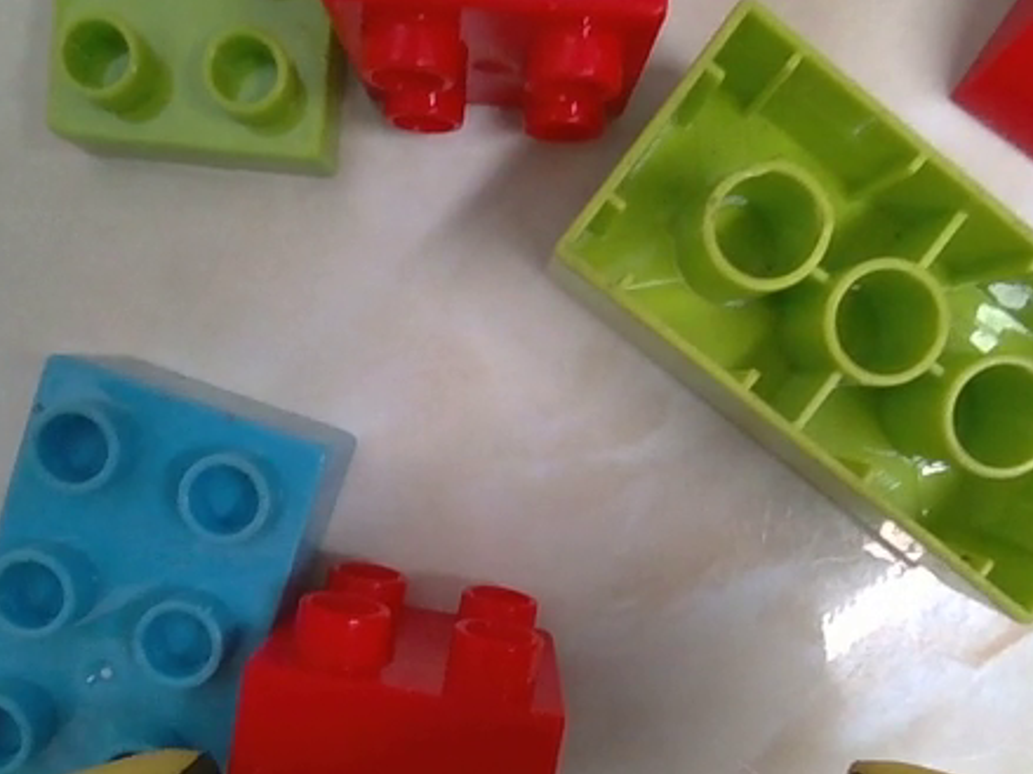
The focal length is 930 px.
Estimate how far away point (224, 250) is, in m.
0.115
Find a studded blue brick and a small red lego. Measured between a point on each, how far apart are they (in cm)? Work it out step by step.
Studded blue brick: pixel (168, 504), depth ≈ 9.9 cm
Small red lego: pixel (398, 735), depth ≈ 9.0 cm
Difference in the image plane ≈ 3.4 cm
Depth difference = 9.9 - 9.0 = 0.9 cm
Distance = sqrt(difference in the image plane^2 + depth difference^2) = sqrt(3.4^2 + 0.9^2) = 3.5 cm
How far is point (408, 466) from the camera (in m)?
0.118
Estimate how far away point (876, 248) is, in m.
0.108
